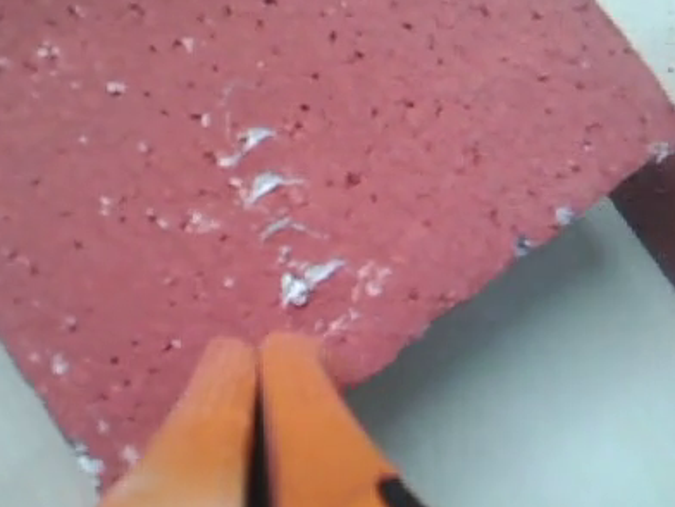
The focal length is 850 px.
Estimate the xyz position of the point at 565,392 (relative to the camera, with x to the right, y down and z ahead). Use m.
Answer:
(0.050, 0.030, 0.198)

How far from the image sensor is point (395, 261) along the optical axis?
0.140 meters

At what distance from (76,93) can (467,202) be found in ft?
0.219

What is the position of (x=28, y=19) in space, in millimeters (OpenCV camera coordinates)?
(-50, -37, 131)

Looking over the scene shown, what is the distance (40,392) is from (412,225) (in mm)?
64

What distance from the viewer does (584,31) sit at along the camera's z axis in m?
0.152

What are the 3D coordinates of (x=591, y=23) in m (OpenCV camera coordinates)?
(0.045, -0.041, 0.153)

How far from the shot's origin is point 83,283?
0.128 meters

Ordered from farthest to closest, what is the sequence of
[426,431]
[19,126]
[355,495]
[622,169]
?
[426,431], [622,169], [19,126], [355,495]

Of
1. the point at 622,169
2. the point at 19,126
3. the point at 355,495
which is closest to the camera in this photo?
the point at 355,495

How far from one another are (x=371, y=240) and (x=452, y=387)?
64 mm

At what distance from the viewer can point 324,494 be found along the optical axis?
80mm

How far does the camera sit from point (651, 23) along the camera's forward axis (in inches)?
8.34

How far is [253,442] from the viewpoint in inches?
3.74

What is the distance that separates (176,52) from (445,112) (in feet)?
0.152

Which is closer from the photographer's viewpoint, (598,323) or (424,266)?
(424,266)

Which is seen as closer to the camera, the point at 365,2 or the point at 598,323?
the point at 365,2

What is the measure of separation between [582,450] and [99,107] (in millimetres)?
130

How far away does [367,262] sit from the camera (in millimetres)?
139

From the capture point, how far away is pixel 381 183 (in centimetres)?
14.1

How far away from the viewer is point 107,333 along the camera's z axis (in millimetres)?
128

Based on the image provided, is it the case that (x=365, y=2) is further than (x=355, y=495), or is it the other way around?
(x=365, y=2)
